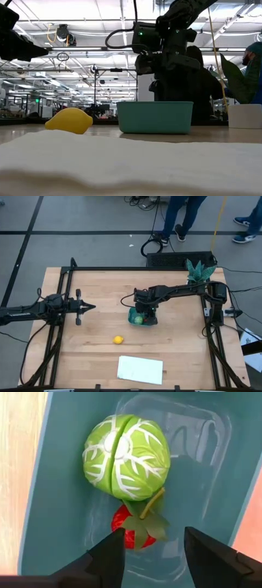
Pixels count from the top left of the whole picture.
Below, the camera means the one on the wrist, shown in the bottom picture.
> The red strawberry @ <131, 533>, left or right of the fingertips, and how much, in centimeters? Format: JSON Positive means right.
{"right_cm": -1.3}
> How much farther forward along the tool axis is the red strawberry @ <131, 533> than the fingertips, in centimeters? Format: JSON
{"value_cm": 1.1}
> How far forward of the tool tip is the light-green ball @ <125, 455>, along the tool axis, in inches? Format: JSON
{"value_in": 0.2}
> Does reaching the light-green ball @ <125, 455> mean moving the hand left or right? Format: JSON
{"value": "left"}
